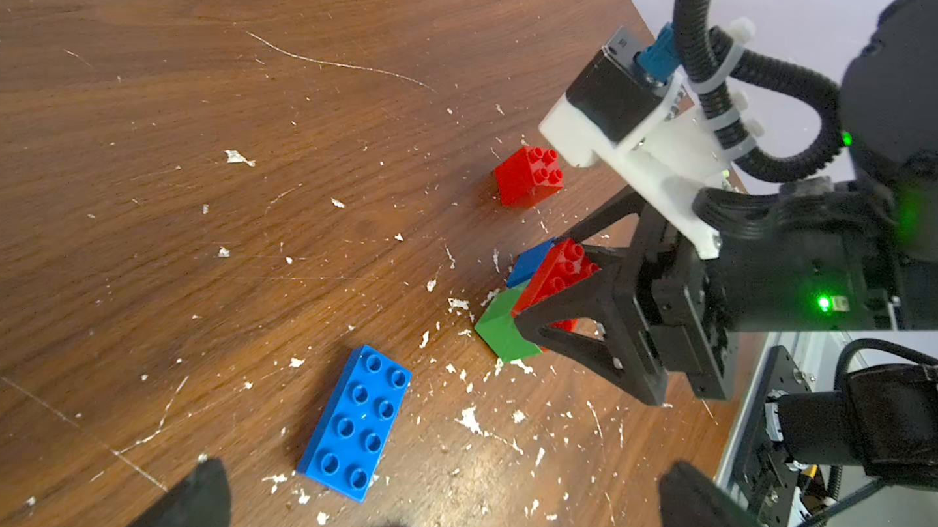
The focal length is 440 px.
1. Along the approach axis only, how far from the fingertips to the long blue brick at pixel (341,457)?
1. 12.7 cm
2. 7.5 cm
2
2. Side of the long blue brick at pixel (341,457) with respect to the end effector: left or right?
1. right
2. left
2
